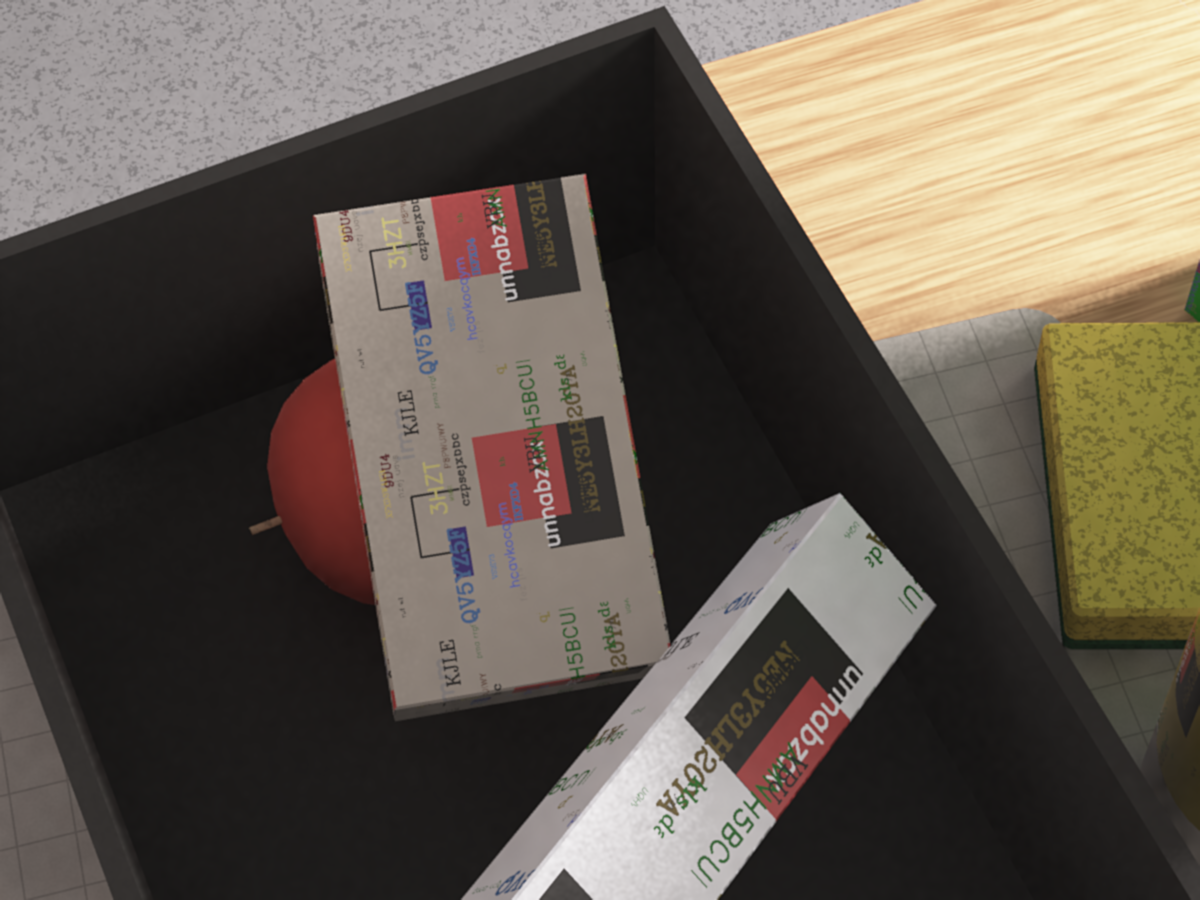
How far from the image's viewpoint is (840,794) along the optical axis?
0.794m

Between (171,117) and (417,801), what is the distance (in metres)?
1.208

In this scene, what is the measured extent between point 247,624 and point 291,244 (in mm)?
126

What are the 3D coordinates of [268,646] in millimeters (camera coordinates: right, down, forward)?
(-109, 64, 826)

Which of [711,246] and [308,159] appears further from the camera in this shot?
[711,246]

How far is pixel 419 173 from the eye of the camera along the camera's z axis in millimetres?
820

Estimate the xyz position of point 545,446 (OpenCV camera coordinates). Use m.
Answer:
(-0.015, -0.001, 0.706)

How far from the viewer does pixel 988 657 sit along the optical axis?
2.395ft

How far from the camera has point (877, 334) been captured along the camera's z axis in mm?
895

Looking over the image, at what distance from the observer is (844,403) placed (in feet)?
2.525

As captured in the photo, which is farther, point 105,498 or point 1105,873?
point 105,498

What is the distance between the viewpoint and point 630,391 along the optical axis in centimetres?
87.7

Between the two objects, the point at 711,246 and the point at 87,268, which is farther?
the point at 711,246

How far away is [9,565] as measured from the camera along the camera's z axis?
2.328ft

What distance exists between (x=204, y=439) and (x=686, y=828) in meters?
0.293

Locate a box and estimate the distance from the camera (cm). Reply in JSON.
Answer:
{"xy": [491, 446], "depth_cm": 70.5}

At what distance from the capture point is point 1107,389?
84.6 centimetres

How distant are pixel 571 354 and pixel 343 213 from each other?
0.076 metres
